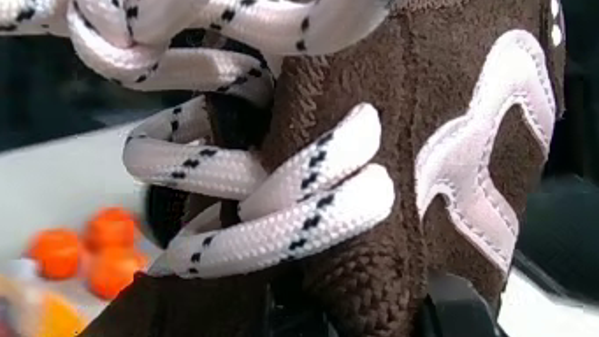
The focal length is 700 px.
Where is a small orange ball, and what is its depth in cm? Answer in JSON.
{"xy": [58, 250], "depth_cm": 50.2}
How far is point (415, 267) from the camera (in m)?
0.08
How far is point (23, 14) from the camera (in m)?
0.07
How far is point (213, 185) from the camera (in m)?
0.09
